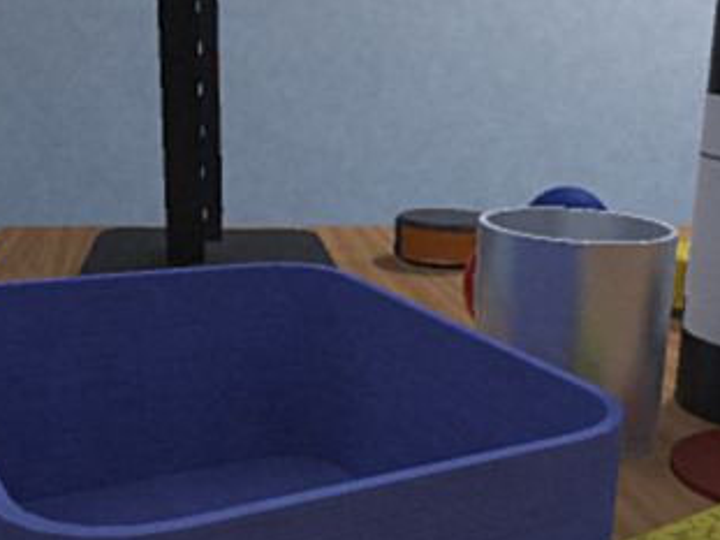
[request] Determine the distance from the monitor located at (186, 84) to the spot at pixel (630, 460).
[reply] Around 42.4 cm
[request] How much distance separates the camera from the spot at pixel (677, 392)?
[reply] Around 50.5 cm
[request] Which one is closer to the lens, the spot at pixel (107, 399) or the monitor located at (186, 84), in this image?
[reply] The spot at pixel (107, 399)
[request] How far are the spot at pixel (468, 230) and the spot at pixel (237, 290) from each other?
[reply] Around 40.4 cm
